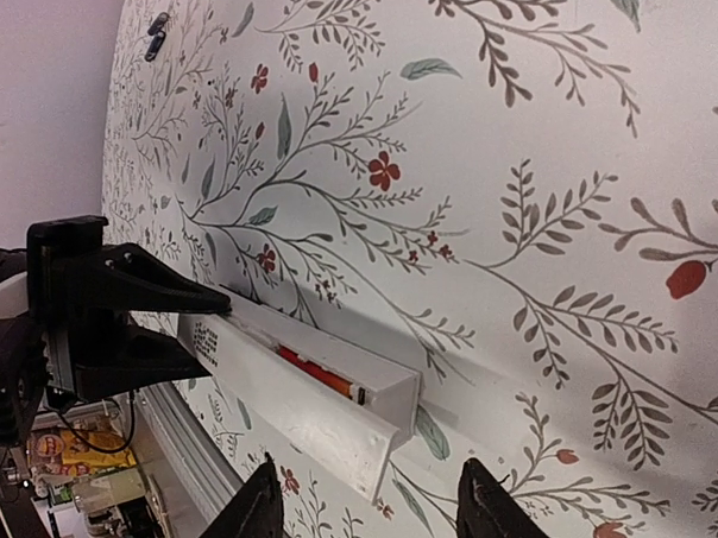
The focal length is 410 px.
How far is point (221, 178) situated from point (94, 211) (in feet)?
1.905

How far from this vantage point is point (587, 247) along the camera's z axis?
0.301ft

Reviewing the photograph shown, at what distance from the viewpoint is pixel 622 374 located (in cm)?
8.7

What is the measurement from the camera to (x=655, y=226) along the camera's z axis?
7.8 centimetres

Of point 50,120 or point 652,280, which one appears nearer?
point 652,280

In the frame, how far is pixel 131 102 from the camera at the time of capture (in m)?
0.417

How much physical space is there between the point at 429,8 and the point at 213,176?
174 mm

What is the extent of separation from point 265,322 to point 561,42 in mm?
158

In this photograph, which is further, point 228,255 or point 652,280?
point 228,255

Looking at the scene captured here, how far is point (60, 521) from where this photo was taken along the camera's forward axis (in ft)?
8.026

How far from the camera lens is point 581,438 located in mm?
95

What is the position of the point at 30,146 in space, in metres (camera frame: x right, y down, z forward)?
(-0.578, -0.216, 0.528)

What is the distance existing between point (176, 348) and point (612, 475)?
0.688 feet

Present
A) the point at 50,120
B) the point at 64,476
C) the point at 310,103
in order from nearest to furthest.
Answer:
the point at 310,103
the point at 50,120
the point at 64,476

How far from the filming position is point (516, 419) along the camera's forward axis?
0.111m

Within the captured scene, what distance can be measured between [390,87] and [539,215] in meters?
0.069

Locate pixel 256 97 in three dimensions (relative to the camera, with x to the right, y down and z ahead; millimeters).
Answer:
(-55, -91, 197)

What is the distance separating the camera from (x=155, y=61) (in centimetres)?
34.1

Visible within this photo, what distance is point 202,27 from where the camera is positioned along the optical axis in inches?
9.77

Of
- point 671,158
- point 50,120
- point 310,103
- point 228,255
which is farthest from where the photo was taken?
point 50,120

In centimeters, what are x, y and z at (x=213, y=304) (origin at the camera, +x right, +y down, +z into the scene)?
(-6.9, 1.7, 18.3)

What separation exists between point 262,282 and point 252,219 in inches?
1.33

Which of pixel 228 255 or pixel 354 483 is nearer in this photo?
pixel 354 483
